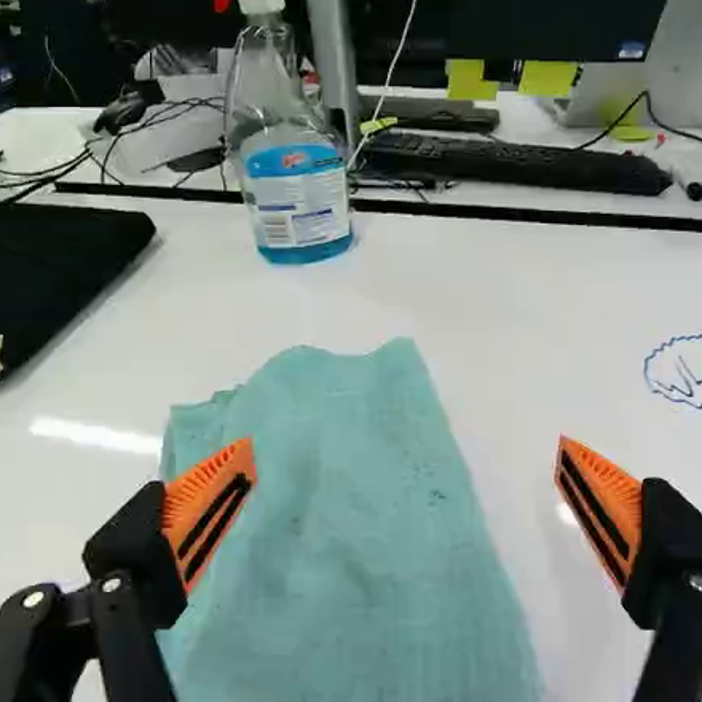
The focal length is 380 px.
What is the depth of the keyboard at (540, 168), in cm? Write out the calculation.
Physical size ~ 43.8 cm
Edges: (363, 151), (672, 182)
Size in pixels = sqrt((672 - 363)**2 + (182 - 151)**2) = 311 px
Distance from the camera = focal length * physical size / size in pixels = 380 * 43.8 / 311 = 53.5 cm
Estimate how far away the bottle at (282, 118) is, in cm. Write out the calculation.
Physical size ~ 8.4 cm
Edges: (226, 137), (313, 109)
Size in pixels = sqrt((313 - 226)**2 + (137 - 109)**2) = 91 px
Distance from the camera = focal length * physical size / size in pixels = 380 * 8.4 / 91 = 35.1 cm
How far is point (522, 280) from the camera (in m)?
0.408
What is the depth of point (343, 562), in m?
0.202
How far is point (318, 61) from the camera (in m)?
0.464
